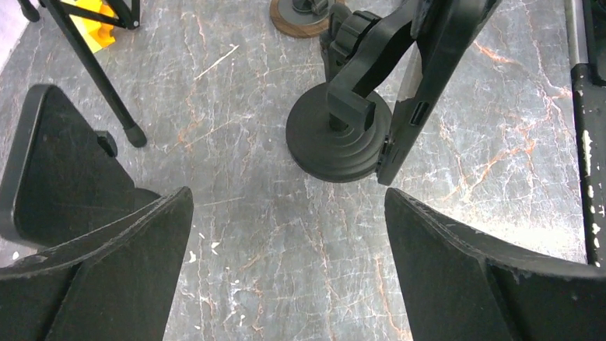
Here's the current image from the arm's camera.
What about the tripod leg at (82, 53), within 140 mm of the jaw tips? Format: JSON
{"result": false}
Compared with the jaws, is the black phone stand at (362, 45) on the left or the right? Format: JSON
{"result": "right"}
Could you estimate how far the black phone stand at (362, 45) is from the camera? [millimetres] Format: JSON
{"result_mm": 162}
